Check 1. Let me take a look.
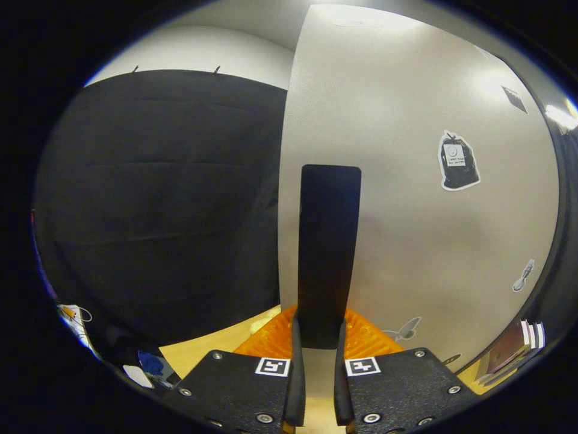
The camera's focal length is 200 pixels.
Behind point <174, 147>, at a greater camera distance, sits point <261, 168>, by 31.7 cm.
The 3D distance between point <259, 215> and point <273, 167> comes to 32.7 cm.
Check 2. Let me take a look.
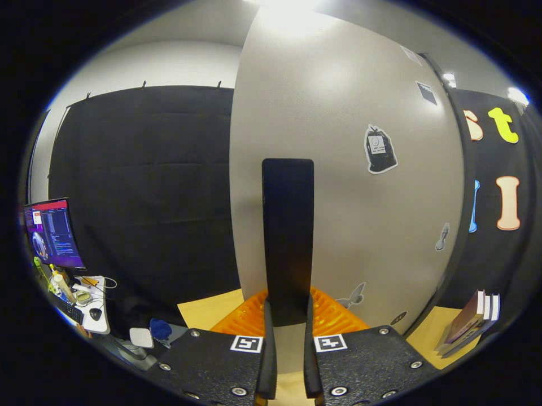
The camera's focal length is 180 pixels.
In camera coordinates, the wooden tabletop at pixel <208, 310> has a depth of 50.9 cm.
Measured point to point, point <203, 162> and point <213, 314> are 89.9 cm apart.
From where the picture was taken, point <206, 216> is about 104.3 cm away.
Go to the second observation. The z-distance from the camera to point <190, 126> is 95.9 cm.
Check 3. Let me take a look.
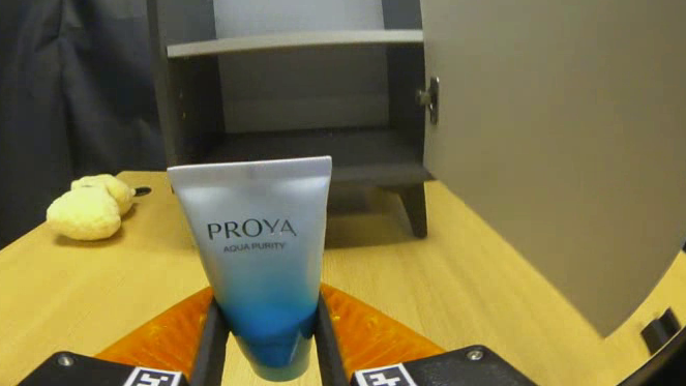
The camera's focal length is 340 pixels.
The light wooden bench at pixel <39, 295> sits 29.8 cm from the camera.
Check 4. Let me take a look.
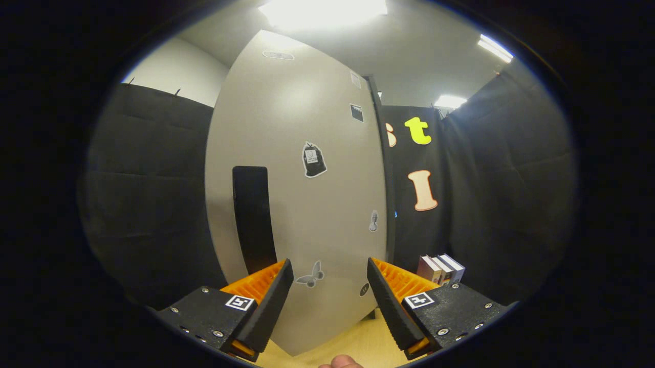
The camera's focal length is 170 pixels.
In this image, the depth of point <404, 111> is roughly 108.3 cm.
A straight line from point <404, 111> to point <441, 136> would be 36.3 cm long.
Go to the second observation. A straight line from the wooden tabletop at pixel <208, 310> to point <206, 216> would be 64.6 cm long.
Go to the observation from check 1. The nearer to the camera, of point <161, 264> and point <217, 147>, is point <161, 264>.
